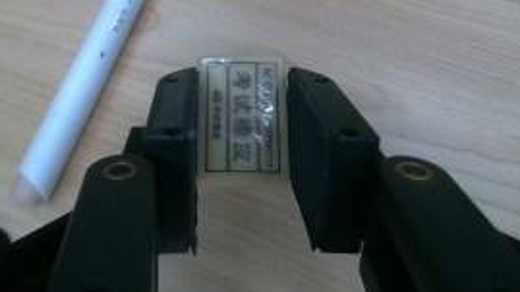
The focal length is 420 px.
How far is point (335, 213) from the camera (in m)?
0.078
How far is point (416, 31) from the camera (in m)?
0.148
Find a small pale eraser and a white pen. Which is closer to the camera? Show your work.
Small pale eraser: pixel (242, 82), depth ≈ 11.0 cm
White pen: pixel (57, 134), depth ≈ 13.3 cm
Compare the depths: 11.0 < 13.3
Closer: small pale eraser
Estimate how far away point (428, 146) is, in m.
0.135
